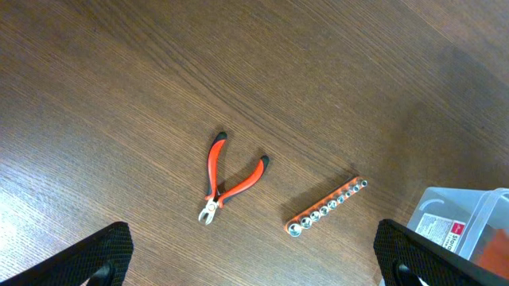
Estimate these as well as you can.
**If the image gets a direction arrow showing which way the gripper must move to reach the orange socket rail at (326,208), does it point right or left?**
Right

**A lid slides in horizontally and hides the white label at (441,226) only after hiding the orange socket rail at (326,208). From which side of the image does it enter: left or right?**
Left

